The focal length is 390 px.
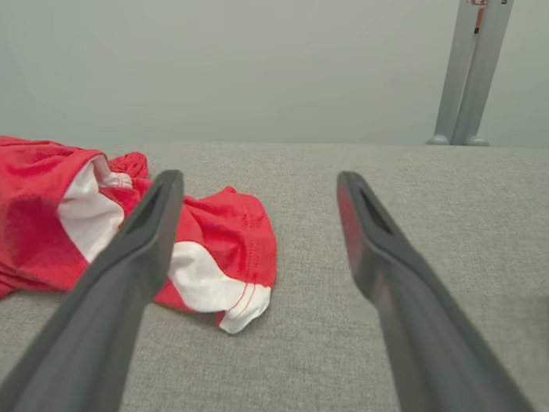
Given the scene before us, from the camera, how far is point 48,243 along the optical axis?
0.755 ft

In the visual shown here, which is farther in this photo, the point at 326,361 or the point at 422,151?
the point at 422,151

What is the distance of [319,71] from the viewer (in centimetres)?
65.4

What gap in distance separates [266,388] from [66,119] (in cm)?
74.6

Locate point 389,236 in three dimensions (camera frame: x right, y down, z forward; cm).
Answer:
(2.5, 0.6, 8.7)

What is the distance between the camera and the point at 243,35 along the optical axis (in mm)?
626

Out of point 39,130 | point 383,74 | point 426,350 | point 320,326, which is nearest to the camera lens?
point 426,350

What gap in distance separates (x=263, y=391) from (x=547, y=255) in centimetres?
20.4

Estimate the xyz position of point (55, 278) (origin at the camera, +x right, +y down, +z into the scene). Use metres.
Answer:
(-0.132, 0.044, 0.227)

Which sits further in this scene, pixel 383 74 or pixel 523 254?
pixel 383 74

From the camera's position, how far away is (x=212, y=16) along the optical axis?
611mm

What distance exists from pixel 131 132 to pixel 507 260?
27.13 inches

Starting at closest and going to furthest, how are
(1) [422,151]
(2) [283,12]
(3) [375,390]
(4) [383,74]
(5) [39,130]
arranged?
(3) [375,390], (1) [422,151], (2) [283,12], (4) [383,74], (5) [39,130]

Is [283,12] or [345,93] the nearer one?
[283,12]

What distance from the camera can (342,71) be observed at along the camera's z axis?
0.651m

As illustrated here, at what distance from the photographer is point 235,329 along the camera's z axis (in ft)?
0.714

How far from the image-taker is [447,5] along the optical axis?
578mm

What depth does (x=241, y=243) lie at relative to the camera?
253mm

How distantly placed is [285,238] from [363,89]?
0.472 meters

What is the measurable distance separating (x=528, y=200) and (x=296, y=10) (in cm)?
45.1

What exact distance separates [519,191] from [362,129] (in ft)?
1.338

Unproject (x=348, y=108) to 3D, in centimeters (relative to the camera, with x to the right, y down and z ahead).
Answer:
(13.4, -17.7, 69.0)

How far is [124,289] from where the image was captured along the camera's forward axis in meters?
0.072
